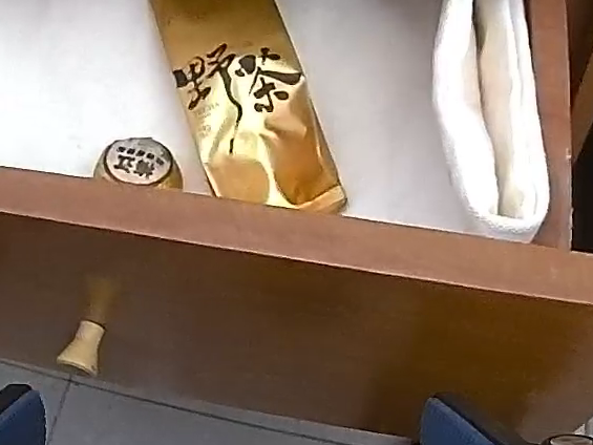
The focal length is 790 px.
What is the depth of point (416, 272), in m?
0.184
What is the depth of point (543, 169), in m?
0.236
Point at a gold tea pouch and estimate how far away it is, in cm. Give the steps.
Position in the image: (241, 84)
Opposite edges: (186, 110), (302, 69)
Size in the image = sqrt((302 - 186)^2 + (110 - 69)^2) = 123 px
Real size ≈ 5.2 cm
Distance = focal length * real size / size in the image = 790 * 5.2 / 123 = 33.4 cm
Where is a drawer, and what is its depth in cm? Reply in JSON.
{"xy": [277, 311], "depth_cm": 21.8}
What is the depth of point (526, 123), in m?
0.249
